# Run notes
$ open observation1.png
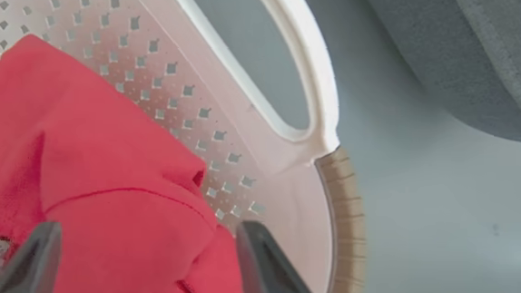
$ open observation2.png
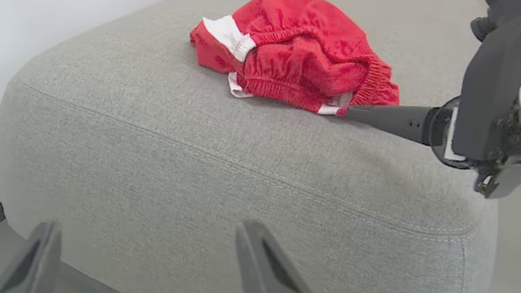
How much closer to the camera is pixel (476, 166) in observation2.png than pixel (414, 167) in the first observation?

138 mm

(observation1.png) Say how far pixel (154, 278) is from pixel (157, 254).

~8 mm

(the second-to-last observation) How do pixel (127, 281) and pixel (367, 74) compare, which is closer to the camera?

pixel (127, 281)

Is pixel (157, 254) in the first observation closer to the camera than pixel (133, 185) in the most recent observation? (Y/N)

Y

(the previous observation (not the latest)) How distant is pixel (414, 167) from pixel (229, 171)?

~295 mm

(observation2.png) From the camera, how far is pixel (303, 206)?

~398 mm

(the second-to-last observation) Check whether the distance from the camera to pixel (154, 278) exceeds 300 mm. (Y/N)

N

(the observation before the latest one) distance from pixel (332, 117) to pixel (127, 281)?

~89 mm

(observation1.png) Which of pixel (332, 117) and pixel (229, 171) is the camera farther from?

pixel (229, 171)

